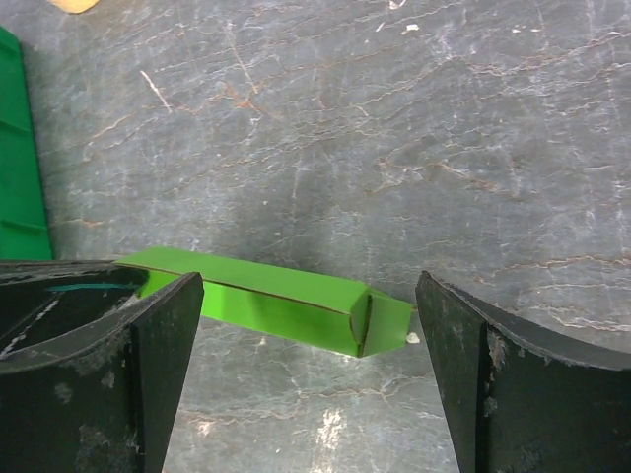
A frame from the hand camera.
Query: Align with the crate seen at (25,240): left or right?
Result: Left.
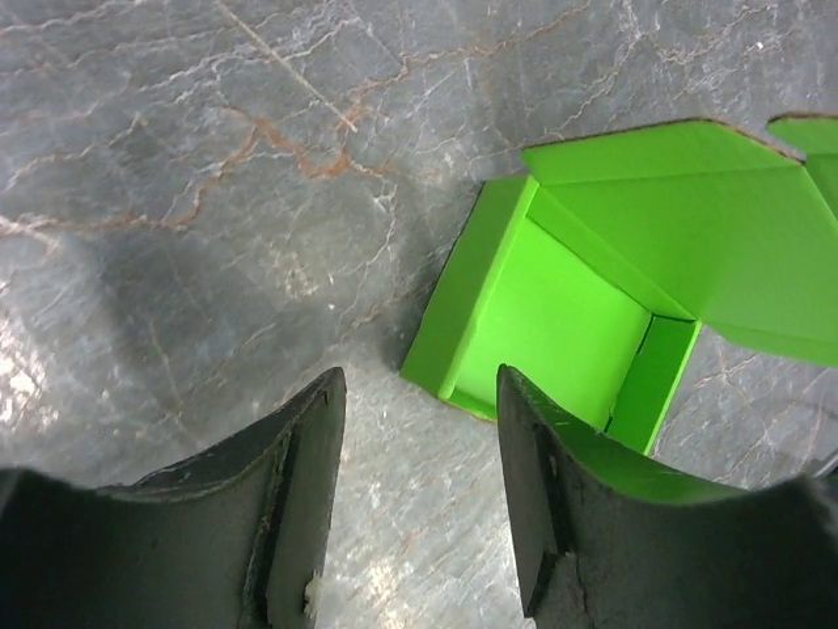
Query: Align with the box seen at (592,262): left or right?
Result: Right.
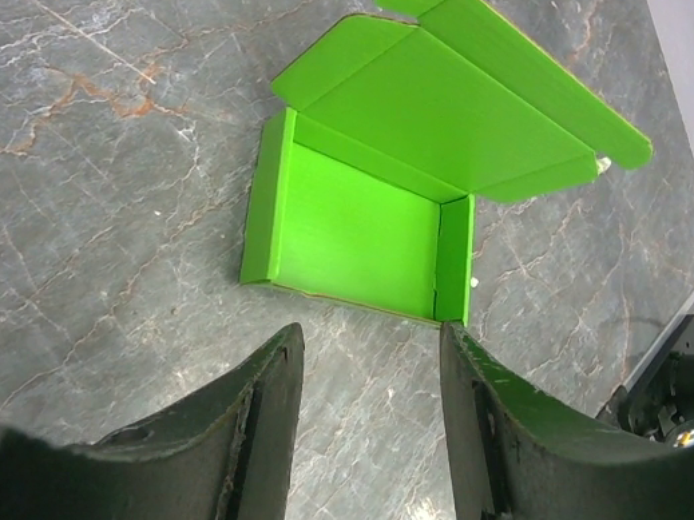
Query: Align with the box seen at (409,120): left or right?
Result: Right.
